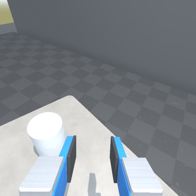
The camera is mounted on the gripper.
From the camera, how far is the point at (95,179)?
~23.1 cm.

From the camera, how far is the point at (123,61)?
~53.5 cm.

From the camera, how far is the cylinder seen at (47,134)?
~19.5 cm.

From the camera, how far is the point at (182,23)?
~37.2 cm.

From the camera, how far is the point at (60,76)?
~46.6 cm.

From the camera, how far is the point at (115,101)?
~38.5 cm.

